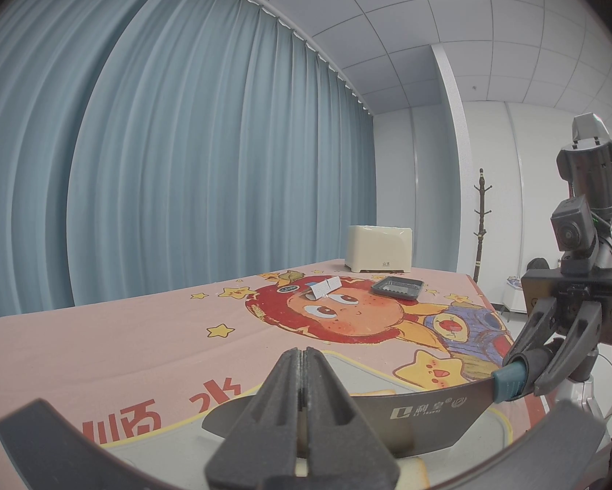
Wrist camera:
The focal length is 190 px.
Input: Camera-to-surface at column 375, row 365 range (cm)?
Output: Approximately 17 cm.
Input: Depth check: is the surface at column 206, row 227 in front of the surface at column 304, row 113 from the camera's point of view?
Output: Yes.
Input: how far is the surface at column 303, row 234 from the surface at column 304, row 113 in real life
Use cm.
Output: Approximately 102 cm.
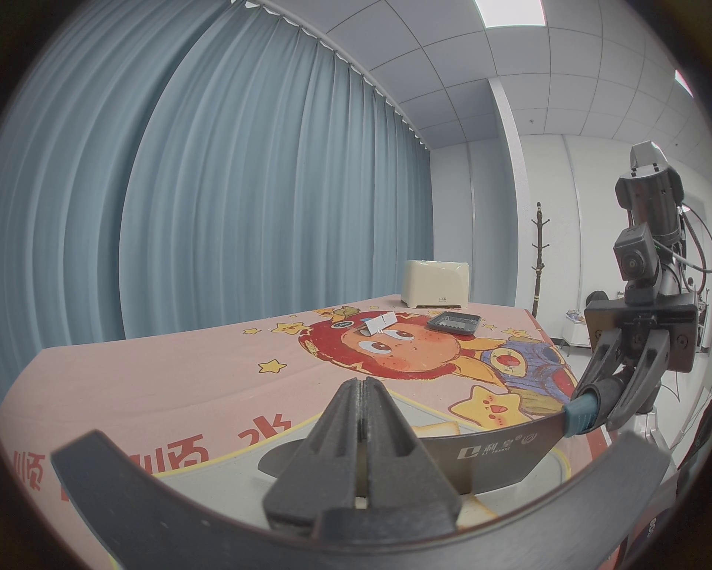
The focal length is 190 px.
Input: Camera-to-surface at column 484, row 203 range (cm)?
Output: Approximately 231 cm.
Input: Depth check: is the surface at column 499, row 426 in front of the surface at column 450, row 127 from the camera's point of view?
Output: Yes.
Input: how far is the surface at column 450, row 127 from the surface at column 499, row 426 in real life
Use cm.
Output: Approximately 326 cm.
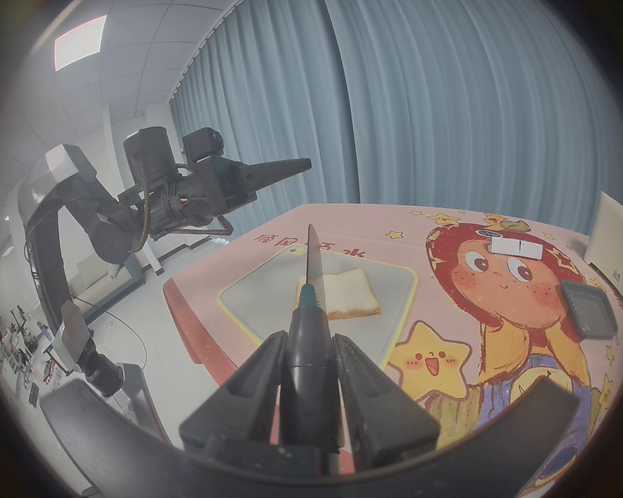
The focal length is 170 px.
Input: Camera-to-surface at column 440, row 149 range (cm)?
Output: Approximately 66 cm.
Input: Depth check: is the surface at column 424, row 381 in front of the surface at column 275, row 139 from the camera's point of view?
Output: Yes.
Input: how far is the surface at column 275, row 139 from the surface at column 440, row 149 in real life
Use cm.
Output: Approximately 115 cm.
